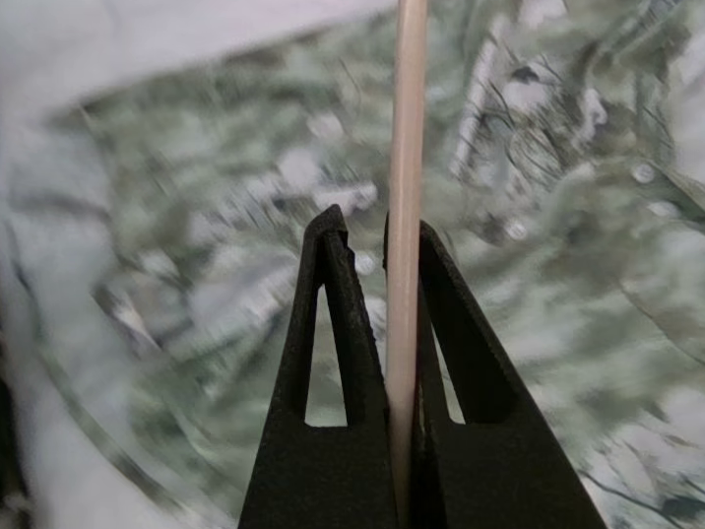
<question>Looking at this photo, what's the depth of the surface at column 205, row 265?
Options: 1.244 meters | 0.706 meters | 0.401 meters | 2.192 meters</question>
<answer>0.401 meters</answer>
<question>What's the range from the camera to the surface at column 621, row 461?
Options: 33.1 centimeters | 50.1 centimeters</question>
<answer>33.1 centimeters</answer>
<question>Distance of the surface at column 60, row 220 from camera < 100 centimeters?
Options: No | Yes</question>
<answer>Yes</answer>
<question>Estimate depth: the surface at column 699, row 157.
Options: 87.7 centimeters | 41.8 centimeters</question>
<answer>41.8 centimeters</answer>
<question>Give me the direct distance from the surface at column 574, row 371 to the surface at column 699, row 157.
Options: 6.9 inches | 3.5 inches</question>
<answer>6.9 inches</answer>
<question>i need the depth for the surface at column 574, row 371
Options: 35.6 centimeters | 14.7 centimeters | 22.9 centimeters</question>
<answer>35.6 centimeters</answer>
